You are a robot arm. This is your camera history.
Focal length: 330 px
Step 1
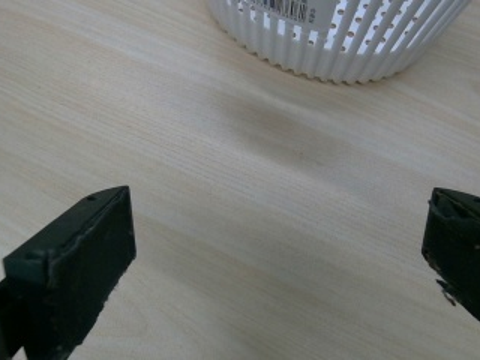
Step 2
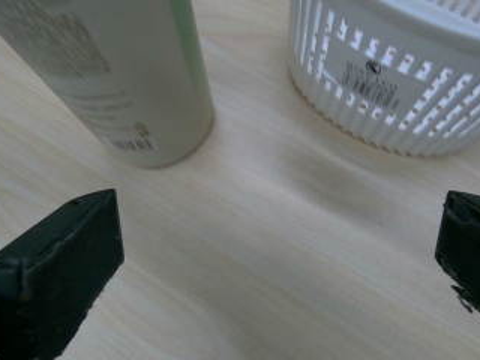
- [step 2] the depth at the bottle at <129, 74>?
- Approx. 13 cm.
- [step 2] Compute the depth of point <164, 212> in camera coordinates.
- Approx. 20 cm.
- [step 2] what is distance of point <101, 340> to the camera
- Approx. 18 cm.
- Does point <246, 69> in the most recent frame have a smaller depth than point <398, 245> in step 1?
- No.
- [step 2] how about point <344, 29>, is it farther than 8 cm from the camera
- Yes.
